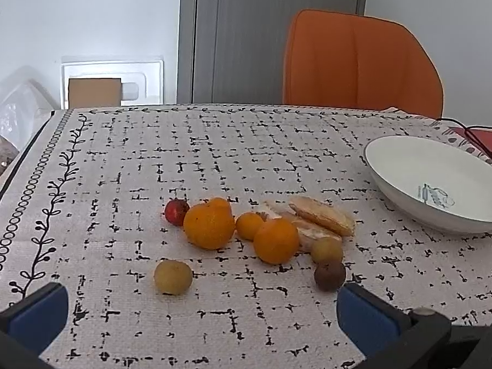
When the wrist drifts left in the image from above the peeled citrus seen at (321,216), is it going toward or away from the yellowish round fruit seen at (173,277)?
toward
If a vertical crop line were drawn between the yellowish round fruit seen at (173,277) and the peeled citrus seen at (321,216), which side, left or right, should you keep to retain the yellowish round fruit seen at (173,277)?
left
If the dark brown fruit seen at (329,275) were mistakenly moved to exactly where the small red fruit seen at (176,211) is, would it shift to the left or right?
left
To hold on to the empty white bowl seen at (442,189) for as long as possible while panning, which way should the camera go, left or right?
right
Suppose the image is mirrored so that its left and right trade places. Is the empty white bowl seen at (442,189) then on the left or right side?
left
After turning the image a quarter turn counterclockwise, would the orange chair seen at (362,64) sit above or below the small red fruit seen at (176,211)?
above
